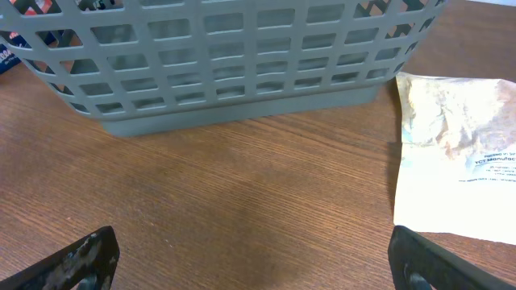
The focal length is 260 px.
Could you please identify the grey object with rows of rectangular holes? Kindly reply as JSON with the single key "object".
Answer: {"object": "plastic basket"}
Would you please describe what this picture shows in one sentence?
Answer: A grey plastic basket with rectangular holes sits on a brown wooden surface, with a white plastic packet to its right and dark gripper fingers at the lower corners.
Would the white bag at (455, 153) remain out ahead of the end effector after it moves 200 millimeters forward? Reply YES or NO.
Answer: NO
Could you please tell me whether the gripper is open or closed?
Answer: The gripper is open.
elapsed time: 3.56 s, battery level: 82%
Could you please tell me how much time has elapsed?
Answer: The elapsed time is 3.56 s.
